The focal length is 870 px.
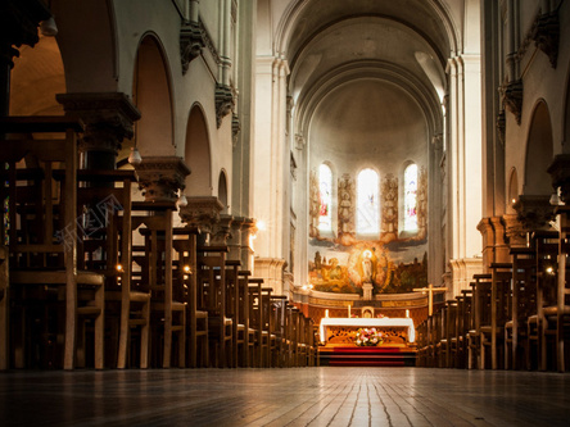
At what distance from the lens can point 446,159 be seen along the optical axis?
94.6ft

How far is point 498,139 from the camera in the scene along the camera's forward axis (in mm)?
15948

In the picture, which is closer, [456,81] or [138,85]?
[138,85]

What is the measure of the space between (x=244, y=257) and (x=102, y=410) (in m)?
16.9

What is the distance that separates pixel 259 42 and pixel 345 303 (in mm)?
12333

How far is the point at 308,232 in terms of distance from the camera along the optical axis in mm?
34861

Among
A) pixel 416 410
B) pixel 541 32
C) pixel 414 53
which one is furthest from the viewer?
pixel 414 53

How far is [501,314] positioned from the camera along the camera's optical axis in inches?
423

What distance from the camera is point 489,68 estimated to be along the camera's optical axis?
17375 mm

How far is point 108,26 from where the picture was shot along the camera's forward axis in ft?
29.8

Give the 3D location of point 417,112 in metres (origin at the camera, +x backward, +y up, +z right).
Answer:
(-34.98, 4.12, 5.38)

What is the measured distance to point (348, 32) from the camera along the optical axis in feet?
99.2

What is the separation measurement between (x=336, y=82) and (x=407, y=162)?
466 cm

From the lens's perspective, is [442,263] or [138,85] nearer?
[138,85]

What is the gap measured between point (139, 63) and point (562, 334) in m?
6.97

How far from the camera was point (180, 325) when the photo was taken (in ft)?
26.6

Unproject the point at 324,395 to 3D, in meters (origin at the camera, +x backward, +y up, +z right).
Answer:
(-2.30, -0.48, 0.10)

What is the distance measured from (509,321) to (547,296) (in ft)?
3.18

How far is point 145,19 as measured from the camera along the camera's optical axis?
10.3 meters

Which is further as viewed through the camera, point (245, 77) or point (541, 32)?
point (245, 77)

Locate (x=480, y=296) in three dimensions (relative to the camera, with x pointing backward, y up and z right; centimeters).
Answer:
(-1174, -114, 268)

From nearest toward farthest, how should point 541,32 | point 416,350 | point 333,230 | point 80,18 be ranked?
point 80,18
point 541,32
point 416,350
point 333,230

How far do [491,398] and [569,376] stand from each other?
2986 millimetres
